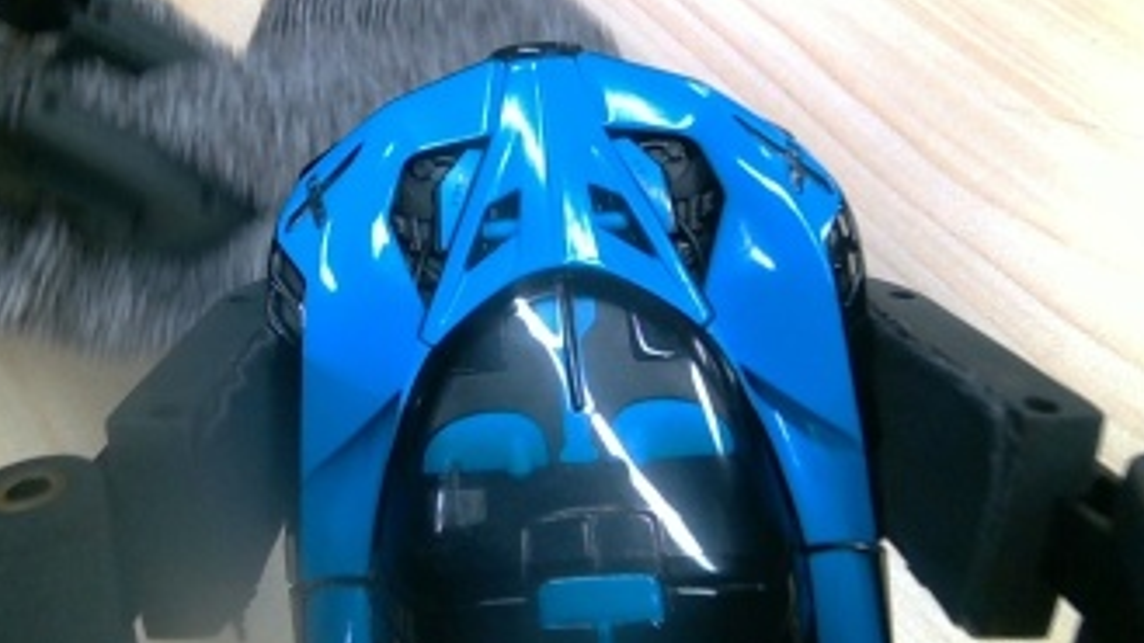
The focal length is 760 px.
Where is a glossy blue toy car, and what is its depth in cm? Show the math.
Pixel: (568, 265)
Opposite edges: (302, 395), (850, 356)
Apparent span = √((850 - 302)² + (395 - 356)²) = 549 px
Real span ≈ 5.1 cm
Distance = focal length × real span / apparent span = 760 × 5.1 / 549 = 7.1 cm
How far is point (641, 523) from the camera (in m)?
0.064
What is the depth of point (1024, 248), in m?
0.186
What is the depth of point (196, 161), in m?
0.122
